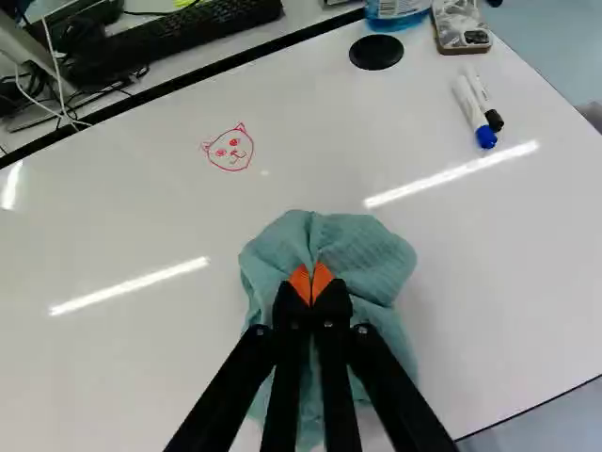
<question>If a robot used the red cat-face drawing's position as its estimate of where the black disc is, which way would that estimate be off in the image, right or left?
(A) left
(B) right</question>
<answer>(A)</answer>
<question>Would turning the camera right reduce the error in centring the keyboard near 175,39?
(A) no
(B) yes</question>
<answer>(A)</answer>
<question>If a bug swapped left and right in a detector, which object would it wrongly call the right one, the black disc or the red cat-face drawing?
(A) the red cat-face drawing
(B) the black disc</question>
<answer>(A)</answer>
